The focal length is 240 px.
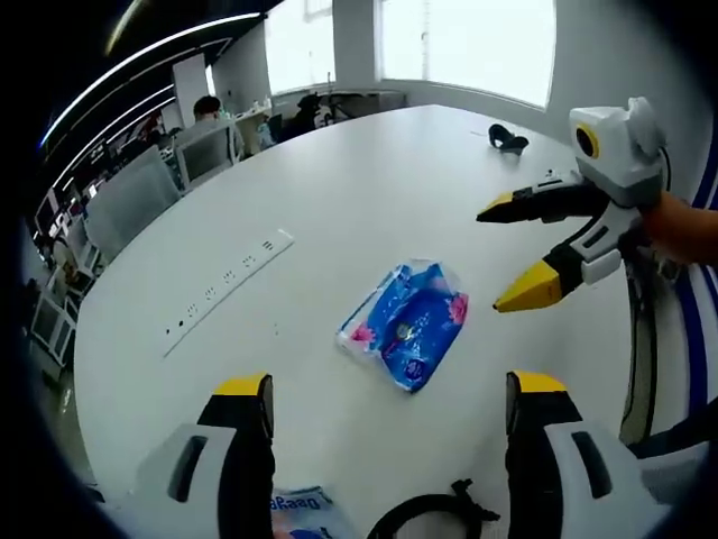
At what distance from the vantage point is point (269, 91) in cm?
268.3

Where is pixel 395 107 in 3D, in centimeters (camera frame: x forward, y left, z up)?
(179.6, -12.6, 157.3)

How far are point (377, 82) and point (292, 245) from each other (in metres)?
2.476

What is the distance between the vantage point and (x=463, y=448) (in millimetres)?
171

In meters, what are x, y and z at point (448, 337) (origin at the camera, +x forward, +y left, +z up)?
(0.245, -0.072, -0.066)

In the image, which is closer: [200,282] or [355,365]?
[355,365]

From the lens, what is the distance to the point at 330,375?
0.227 metres

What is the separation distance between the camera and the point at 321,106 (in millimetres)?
2012

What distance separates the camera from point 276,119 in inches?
70.20

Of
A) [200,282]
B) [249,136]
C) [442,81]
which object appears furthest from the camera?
[249,136]

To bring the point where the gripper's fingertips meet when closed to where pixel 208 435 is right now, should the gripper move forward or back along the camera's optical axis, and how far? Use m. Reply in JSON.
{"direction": "back", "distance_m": 0.076}

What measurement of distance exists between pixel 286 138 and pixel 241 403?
2.480m

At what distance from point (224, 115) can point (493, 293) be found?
3399 mm

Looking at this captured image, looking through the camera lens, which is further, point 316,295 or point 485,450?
point 316,295

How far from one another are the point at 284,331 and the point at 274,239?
0.599 feet

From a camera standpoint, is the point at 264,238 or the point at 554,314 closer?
the point at 554,314

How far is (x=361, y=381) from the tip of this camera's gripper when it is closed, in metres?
0.114

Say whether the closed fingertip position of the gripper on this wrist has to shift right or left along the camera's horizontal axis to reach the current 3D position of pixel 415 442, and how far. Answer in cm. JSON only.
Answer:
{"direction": "right", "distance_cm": 3.4}

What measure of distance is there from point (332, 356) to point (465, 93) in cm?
223.1

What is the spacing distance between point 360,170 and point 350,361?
0.457 metres

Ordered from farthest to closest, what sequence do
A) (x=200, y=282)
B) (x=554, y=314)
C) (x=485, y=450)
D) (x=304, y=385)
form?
1. (x=200, y=282)
2. (x=554, y=314)
3. (x=304, y=385)
4. (x=485, y=450)

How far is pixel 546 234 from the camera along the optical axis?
0.371m

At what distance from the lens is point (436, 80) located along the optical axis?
62.68 inches

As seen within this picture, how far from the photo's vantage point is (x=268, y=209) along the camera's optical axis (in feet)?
1.443

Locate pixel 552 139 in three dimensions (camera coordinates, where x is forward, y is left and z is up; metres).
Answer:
(0.995, -1.051, 0.843)

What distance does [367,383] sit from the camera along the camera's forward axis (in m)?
0.221

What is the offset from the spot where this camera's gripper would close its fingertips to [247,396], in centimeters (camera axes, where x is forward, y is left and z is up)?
(-4.7, 5.3, 0.1)
